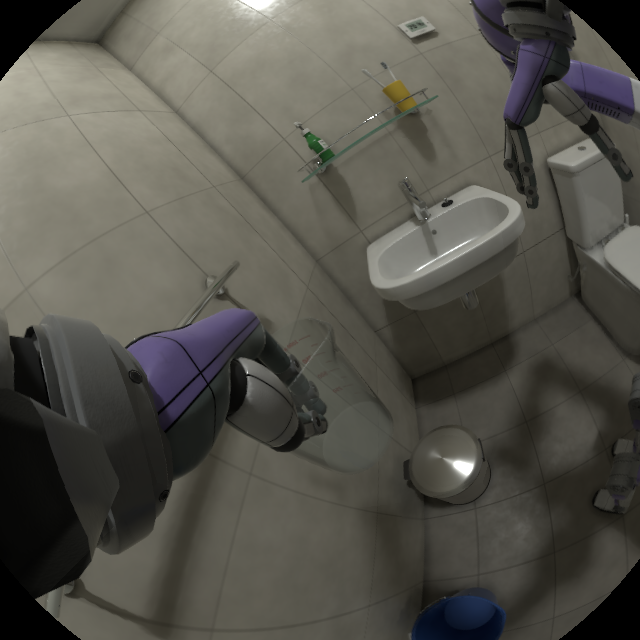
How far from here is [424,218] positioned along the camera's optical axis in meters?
0.70

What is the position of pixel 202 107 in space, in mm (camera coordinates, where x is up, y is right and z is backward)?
(807, -446, -580)

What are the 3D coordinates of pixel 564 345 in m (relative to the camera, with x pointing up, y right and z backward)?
(-0.124, 1.194, -0.735)

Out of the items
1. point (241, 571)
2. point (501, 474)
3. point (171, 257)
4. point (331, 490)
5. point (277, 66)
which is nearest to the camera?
point (241, 571)

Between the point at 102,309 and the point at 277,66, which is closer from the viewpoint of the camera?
the point at 102,309

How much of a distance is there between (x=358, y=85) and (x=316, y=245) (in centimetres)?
63.9

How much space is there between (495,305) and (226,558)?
4.290 feet

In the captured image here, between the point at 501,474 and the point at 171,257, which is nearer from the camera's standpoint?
the point at 171,257

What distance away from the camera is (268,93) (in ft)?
1.82

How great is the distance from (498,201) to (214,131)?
0.99 meters

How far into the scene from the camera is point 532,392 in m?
0.76

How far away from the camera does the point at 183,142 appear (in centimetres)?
56.2

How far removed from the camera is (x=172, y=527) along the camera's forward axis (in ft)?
0.62

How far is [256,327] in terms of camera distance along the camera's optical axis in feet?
0.40

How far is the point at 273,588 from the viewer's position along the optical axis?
214 mm

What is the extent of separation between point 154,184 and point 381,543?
1116mm

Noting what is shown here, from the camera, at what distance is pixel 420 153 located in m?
0.64

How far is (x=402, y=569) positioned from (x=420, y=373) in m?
1.04

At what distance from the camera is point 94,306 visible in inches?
9.45

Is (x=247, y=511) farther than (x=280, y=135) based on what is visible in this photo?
No

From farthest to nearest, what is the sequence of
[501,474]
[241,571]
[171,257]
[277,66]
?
1. [501,474]
2. [277,66]
3. [171,257]
4. [241,571]

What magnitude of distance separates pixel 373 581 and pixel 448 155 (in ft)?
4.37

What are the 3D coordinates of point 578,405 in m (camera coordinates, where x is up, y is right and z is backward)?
(-0.358, 1.081, -0.535)
